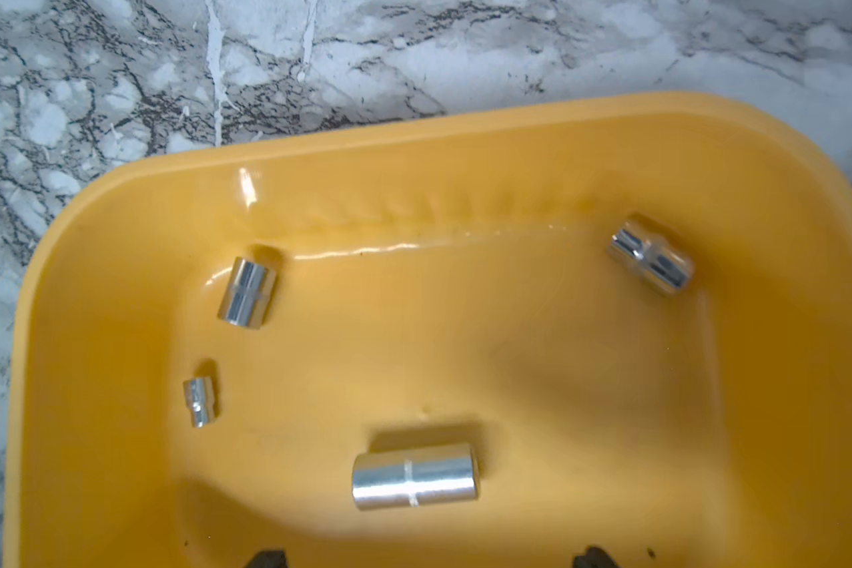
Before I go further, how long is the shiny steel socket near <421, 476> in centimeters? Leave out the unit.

4.7

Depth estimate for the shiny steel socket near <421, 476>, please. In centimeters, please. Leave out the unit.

16.7

